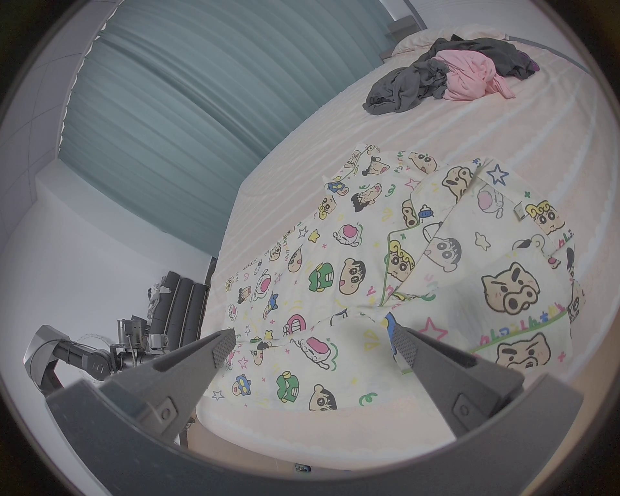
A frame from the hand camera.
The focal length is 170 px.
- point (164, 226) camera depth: 1.690 metres
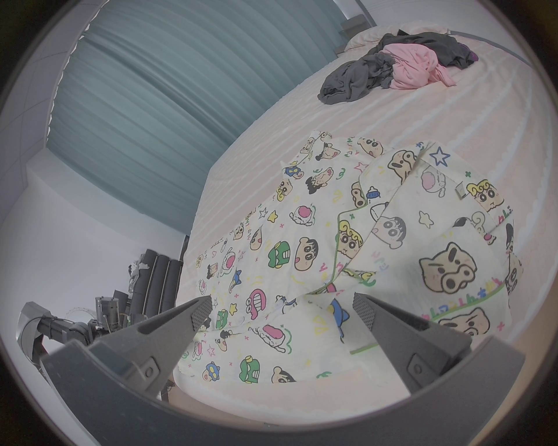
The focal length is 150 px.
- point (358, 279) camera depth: 0.146 metres
